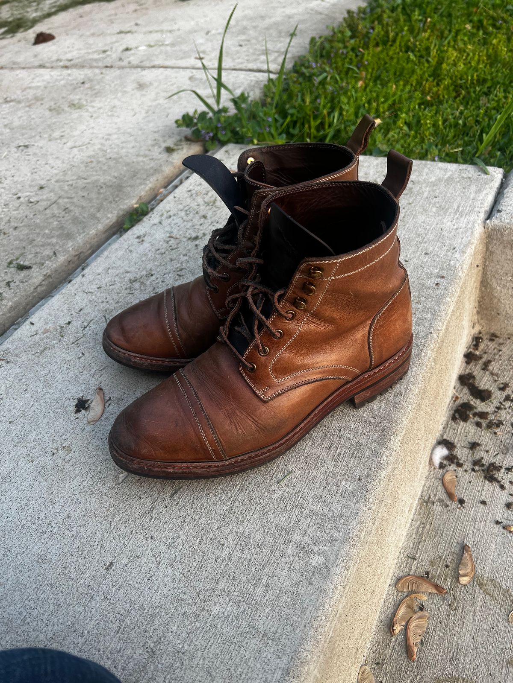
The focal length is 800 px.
Depth estimate for the boot outsole at <279, 447>, please. No need to be exact. Don't use digits.
sixty-four centimetres
what is distance of the maple seed pod at <419, 585> to the camera
No need to be exact. Don't use digits.
seventy-one centimetres
What is the true length of the maple seed pod at <419, 585>, not its size in pixels? No need to be exact. Don't use digits.
five centimetres
